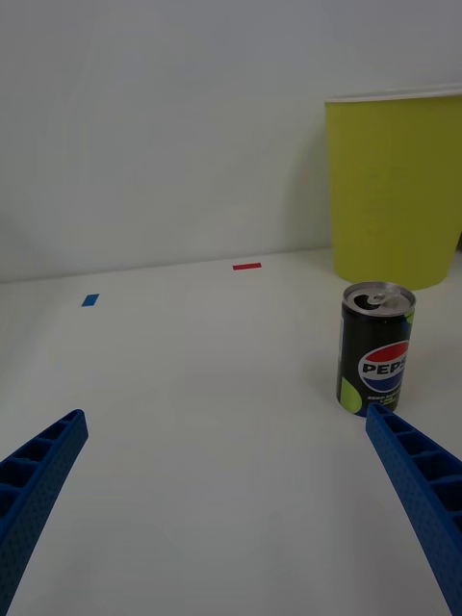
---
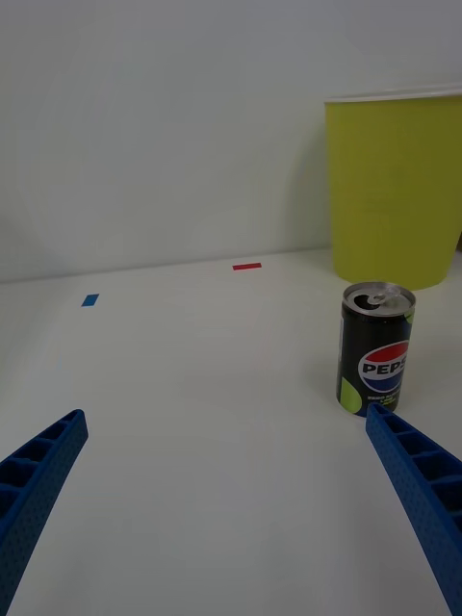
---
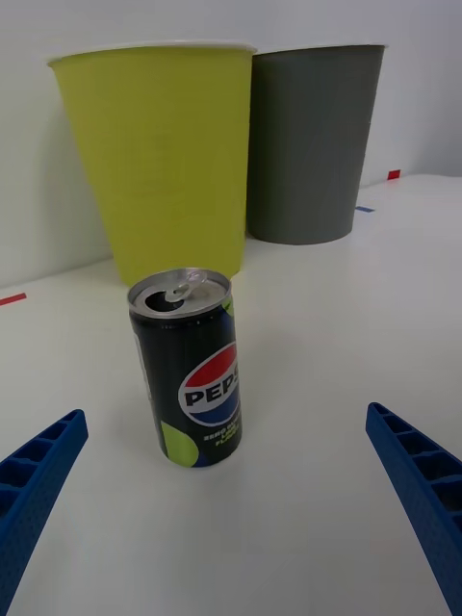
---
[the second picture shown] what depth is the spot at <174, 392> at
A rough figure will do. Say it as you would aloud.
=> Thirty-seven centimetres
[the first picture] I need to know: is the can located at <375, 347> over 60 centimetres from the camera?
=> No
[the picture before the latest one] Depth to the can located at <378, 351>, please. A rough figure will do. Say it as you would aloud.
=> Twenty-eight centimetres
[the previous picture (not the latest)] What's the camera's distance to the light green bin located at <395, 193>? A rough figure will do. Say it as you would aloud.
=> Forty-three centimetres
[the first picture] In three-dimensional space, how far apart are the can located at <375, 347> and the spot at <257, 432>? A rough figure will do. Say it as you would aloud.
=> Twelve centimetres
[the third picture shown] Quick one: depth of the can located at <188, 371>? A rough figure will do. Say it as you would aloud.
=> Eighteen centimetres
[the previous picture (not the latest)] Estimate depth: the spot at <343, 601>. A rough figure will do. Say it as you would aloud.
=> Twenty centimetres
